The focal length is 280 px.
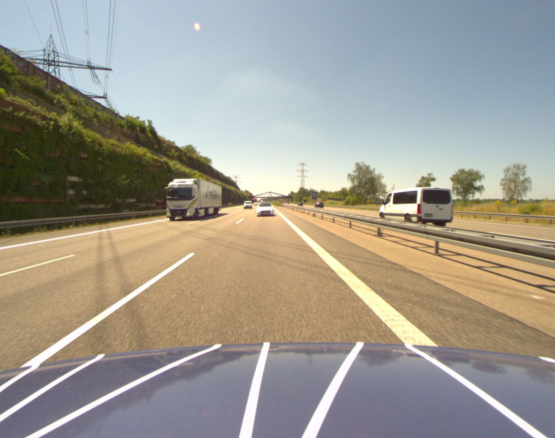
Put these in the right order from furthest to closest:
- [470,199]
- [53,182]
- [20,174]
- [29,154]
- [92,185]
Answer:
[92,185] > [53,182] > [29,154] > [20,174] > [470,199]

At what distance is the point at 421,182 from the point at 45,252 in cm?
8794

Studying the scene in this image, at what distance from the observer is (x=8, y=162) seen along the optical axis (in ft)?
56.1

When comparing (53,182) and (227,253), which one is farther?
(53,182)

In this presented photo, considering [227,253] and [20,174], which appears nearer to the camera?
[227,253]

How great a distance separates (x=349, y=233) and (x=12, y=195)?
21.0 m

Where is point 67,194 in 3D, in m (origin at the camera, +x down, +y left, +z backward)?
(-2.00, 17.38, -21.94)

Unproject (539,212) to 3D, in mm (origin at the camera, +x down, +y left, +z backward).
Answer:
(-683, -24773, -27215)

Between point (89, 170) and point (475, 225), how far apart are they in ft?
98.8

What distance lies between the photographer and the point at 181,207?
2440 cm

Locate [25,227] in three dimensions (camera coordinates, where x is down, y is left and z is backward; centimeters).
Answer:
(46, 1383, -1459)

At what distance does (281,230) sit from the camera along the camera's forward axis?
15.5 m

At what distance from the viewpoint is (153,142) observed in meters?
55.5

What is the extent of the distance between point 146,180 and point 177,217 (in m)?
16.9

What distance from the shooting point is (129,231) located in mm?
16657

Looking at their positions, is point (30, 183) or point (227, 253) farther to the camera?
point (30, 183)

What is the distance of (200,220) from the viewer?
25.7m

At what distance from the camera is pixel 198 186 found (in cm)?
2662

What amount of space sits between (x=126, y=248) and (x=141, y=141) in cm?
4617

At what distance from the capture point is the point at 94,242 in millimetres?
12133

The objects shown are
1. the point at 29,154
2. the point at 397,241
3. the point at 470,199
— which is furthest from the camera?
the point at 29,154

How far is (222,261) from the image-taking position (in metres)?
7.80

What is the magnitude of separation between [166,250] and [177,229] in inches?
313
